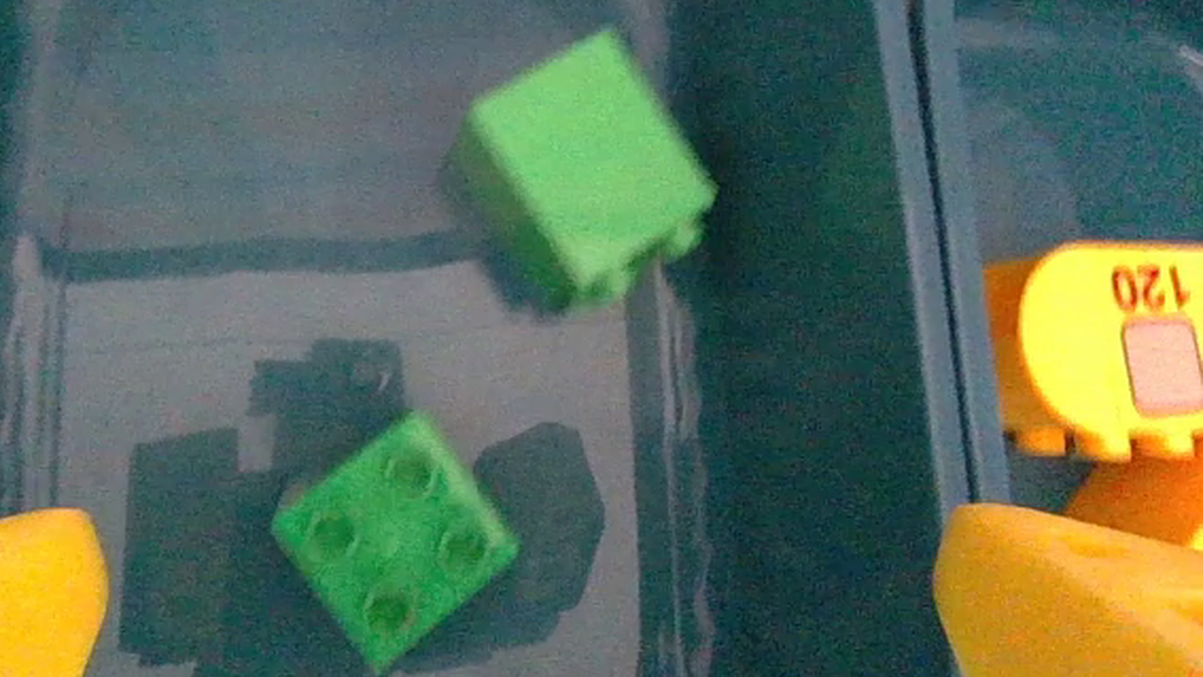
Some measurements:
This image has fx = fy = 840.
1. Rotate the picture so its right edge becomes the top. Is the blurred green brick at (582, 166) now below or above the flat green brick at (393, 537)?
Above.
2. Which side of the frame, left or right, holds the flat green brick at (393, 537)?
Left.
